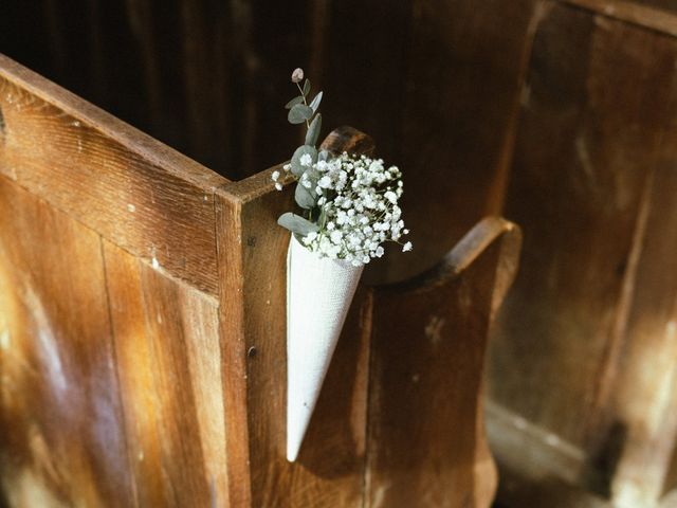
depth from camera for the flower bouquet at (329,250)
(in feet) Answer: Approximately 4.9 feet
What's the 3D distance the green leaf at (296,223) to the burlap cone wrapper at (312,330) in feet? Answer: Approximately 0.4 feet
what is distance of the green leaf at (296,223) to the camera
(in feet) Answer: Approximately 5.0 feet
